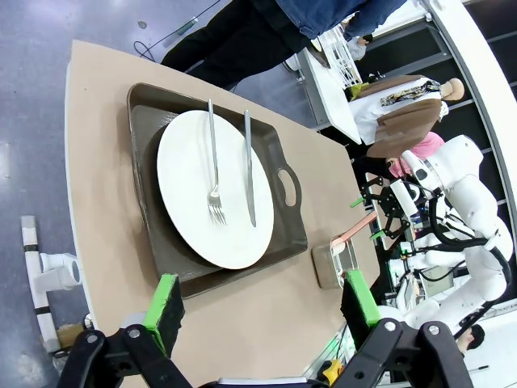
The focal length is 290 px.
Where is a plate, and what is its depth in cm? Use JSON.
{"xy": [189, 186], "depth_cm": 40.1}
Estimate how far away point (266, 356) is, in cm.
44.6
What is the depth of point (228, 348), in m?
0.386
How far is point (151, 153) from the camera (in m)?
0.379
